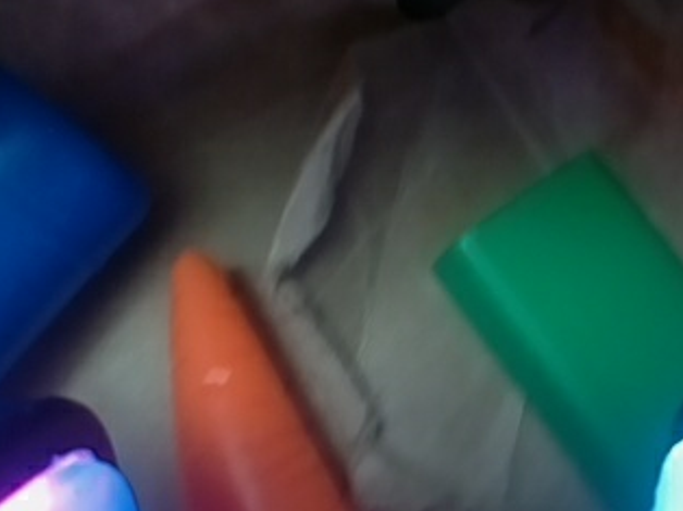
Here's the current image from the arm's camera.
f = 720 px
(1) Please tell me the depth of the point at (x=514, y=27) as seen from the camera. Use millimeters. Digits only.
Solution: 118
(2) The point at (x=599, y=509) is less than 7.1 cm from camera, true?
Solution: No
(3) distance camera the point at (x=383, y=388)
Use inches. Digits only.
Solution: 4.4
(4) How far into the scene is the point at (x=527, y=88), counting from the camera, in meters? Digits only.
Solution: 0.119
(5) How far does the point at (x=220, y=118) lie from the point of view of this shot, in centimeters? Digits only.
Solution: 12.1
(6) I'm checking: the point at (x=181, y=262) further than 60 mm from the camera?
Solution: Yes
